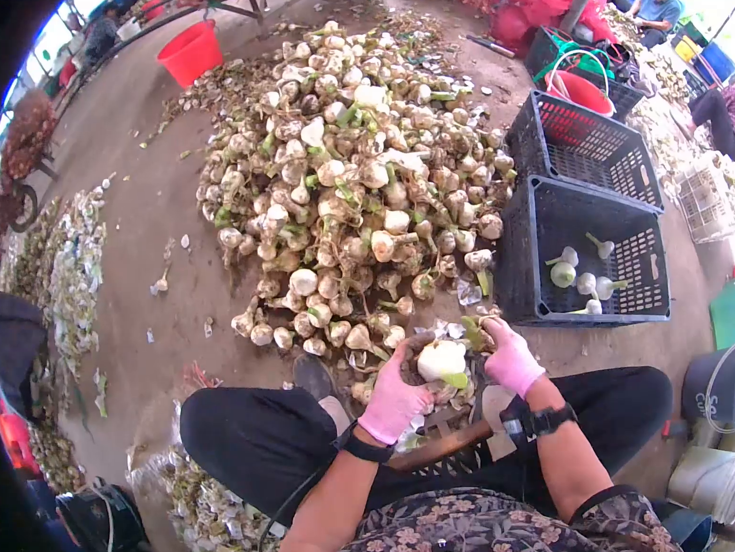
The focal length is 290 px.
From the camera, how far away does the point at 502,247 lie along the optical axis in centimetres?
66.1

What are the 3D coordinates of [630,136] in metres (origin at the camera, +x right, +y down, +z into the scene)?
(0.816, -0.462, 0.564)

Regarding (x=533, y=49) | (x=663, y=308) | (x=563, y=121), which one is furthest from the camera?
(x=533, y=49)

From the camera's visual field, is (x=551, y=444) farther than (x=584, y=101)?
No

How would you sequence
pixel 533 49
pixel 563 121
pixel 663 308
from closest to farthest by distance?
pixel 663 308 < pixel 563 121 < pixel 533 49

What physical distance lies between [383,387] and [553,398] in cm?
22.4

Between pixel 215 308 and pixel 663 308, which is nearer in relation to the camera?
pixel 663 308

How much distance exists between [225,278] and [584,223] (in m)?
1.01

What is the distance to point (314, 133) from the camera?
0.59m

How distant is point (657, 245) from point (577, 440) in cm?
60.0

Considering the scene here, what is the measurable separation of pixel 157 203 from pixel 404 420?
1.06 meters

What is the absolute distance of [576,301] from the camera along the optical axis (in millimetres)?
631

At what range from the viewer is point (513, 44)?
871 millimetres

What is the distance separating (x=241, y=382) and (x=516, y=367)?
66.0 cm

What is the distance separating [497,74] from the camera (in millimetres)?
862

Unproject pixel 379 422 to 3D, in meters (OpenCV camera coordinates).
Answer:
(0.009, 0.165, 0.301)

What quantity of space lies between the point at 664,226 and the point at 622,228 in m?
0.55

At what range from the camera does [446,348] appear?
339 millimetres

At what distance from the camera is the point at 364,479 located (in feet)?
0.95

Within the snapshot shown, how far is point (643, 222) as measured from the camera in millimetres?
504

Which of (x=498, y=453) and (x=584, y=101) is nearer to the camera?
(x=498, y=453)

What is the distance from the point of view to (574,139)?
0.69 m

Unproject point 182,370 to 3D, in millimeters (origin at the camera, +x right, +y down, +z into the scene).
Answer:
(-528, 257, 667)
